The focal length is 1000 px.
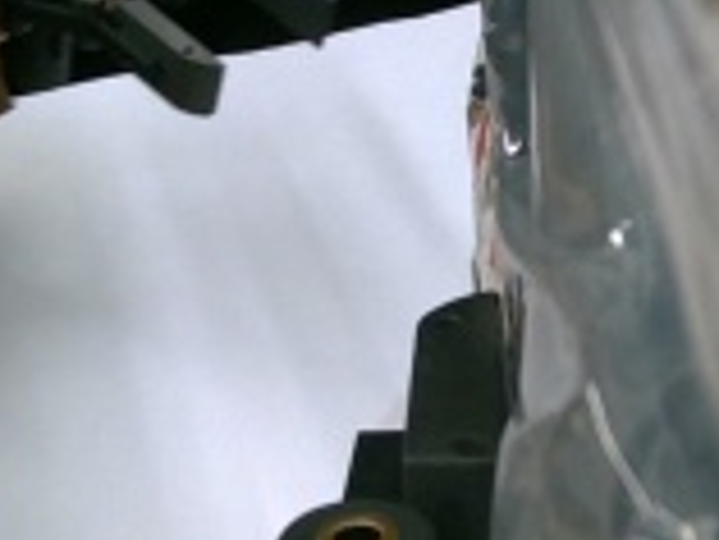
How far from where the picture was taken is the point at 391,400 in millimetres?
465

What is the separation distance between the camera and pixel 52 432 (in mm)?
469

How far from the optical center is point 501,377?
9.6 centimetres

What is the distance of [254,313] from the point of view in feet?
1.68

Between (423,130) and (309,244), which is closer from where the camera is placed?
(309,244)

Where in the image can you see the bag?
[707, 212]

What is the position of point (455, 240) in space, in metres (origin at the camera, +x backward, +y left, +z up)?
(-0.539, -0.053, 0.016)

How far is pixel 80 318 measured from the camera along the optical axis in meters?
0.52

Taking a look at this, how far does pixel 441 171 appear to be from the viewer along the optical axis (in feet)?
1.91

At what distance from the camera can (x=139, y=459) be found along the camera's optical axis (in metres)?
0.45

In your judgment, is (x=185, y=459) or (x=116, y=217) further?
(x=116, y=217)

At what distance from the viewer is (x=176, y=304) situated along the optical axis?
520mm

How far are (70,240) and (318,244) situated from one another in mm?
133

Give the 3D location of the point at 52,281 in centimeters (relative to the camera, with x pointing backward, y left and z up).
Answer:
(-53.8, 15.6, -0.6)

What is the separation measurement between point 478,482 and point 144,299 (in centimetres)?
45.6

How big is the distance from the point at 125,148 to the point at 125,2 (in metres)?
0.30

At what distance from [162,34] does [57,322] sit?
0.24m

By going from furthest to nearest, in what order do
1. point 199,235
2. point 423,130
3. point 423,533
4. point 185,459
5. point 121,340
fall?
point 423,130
point 199,235
point 121,340
point 185,459
point 423,533
